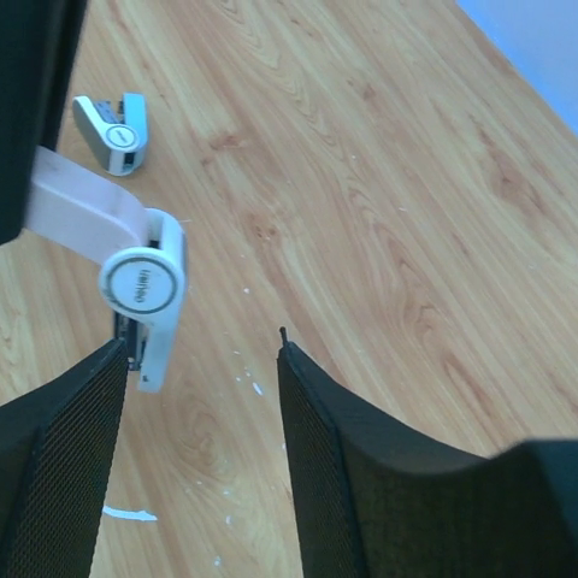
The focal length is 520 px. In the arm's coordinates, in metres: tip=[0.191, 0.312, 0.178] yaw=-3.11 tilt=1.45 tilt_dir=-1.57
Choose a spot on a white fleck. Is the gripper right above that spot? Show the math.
White fleck: pixel (142, 517)
Going straight down, the gripper lands at: (131, 480)
Gap right in the image ≈ 0.007 m
Gap up in the image ≈ -0.017 m
Image right, in the arm's axes = (cos(yaw), sin(yaw)) = (cos(-3.11), sin(-3.11)) = (-1.000, -0.032)
Image up, in the arm's axes = (-sin(yaw), cos(yaw)) = (0.032, -1.000)
Move = gap right × image right + gap up × image up = 0.007 × (-1.000, -0.032) + (-0.017) × (0.032, -1.000) = (-0.008, 0.017) m
Target = tip + move = (0.191, 0.312) + (-0.008, 0.017) = (0.183, 0.329) m
Length of the move = √((-0.008)² + 0.017²) = 0.019 m
Lined up (within 0.02 m)? 0.019 < 0.02, so yes
